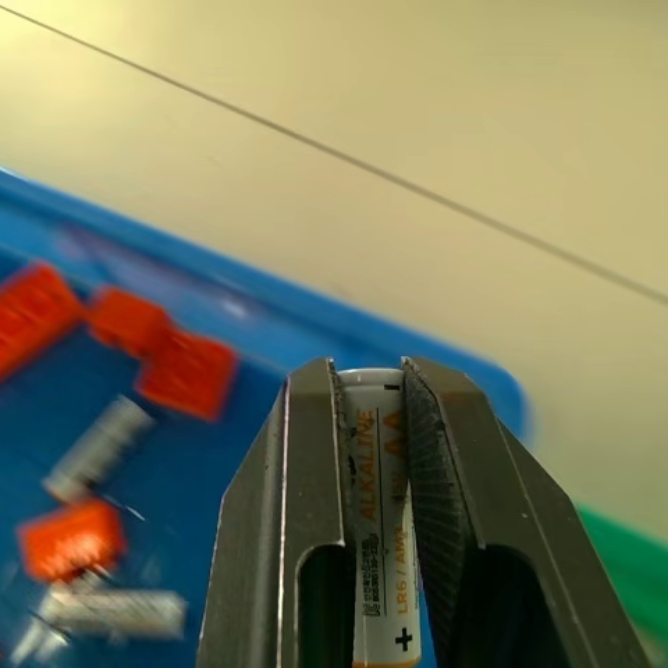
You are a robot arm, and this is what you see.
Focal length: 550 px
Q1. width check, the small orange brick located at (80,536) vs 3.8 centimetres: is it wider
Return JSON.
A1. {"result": false}

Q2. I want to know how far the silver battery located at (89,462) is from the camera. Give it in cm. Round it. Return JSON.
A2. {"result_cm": 21}

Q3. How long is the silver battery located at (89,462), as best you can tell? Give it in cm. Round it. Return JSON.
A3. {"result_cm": 5}

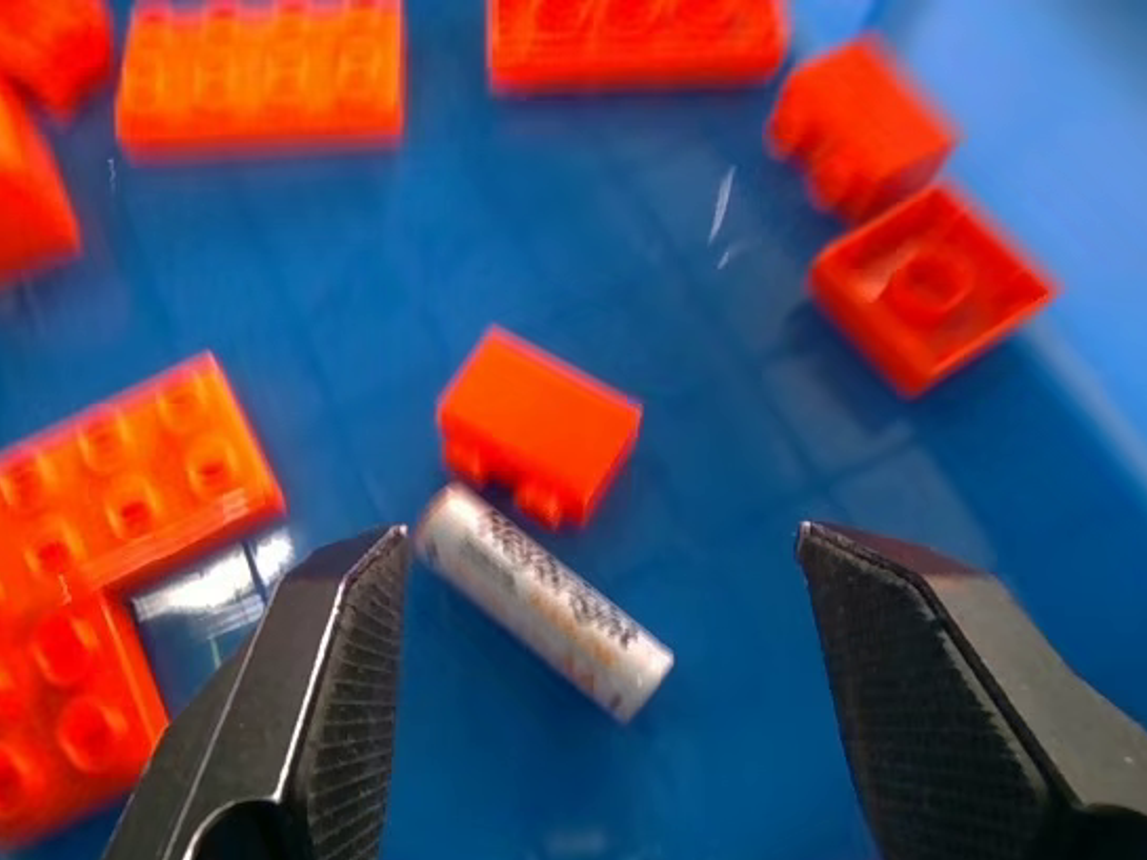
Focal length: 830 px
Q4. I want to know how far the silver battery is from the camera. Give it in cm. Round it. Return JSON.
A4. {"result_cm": 13}

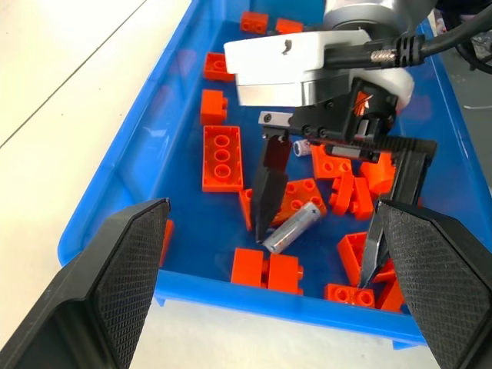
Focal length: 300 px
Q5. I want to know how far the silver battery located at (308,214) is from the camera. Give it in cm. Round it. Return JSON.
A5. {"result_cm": 21}

